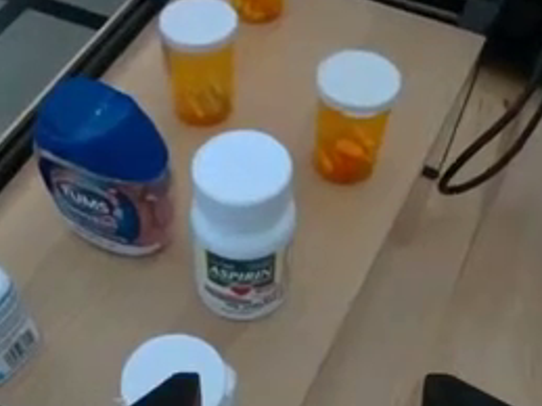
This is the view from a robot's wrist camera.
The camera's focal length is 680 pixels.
Question: gripper aperture needed for the orange bottle at (x=360, y=80)?
Answer: 3.7 cm

Question: distance from camera to the orange bottle at (x=360, y=80)?
Answer: 36.1 cm

Question: Length of the orange bottle at (x=360, y=80)?
Answer: 7.3 cm

